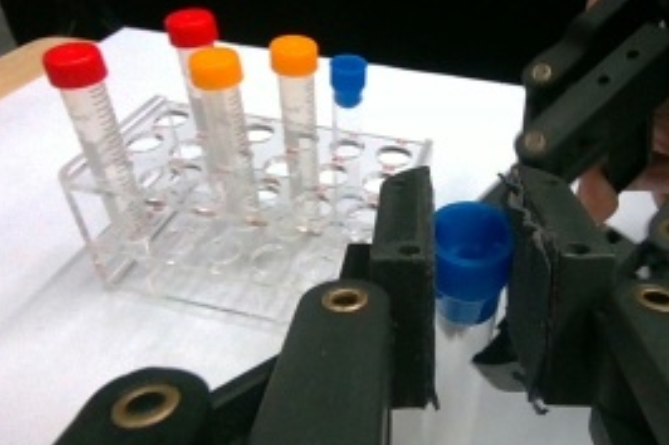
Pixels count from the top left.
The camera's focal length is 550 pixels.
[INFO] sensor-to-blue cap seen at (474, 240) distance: 9.2cm
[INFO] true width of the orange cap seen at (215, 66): 2.0cm
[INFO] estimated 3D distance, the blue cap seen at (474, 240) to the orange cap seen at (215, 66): 17.3cm
